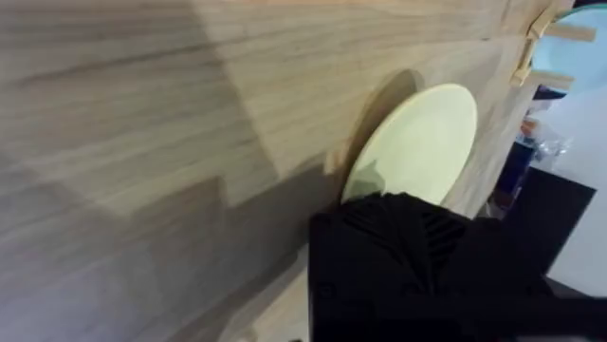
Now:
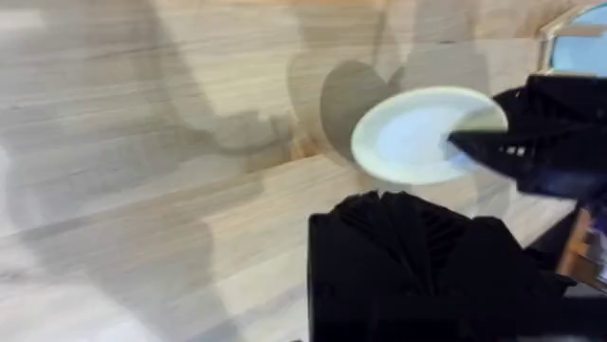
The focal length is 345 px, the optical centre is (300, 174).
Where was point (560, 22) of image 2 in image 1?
[547, 20]
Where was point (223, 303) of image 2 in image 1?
out of view
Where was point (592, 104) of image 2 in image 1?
out of view
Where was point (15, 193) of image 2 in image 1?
out of view
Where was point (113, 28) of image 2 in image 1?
out of view
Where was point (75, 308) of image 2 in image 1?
out of view
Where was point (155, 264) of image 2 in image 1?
out of view
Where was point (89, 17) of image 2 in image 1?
out of view
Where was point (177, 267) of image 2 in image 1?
out of view
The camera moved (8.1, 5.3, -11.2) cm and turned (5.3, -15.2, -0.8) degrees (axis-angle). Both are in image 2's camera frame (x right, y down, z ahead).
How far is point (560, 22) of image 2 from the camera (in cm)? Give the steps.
In image 1: (547, 20)
Lens distortion: small
With the camera's turn undone = (547, 20) rotated by (-5.3, 15.2, 0.8) degrees = (709, 25)
Parallax in x = 709 - 560 = 149 px
Pixels from centre = 709 - 300 = 409 px
Depth = (focal length * move right - pixels from centre * move ahead) / parallax = (345 * 8.1 - 409 * (-11.2)) / 149 = (2794.5 - (-4580.8)) / 149 = 7375.3 / 149 = 49.5 cm
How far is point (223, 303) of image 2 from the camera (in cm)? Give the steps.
In image 1: out of view, so can't triangulate
Depth ~ 30.7 cm
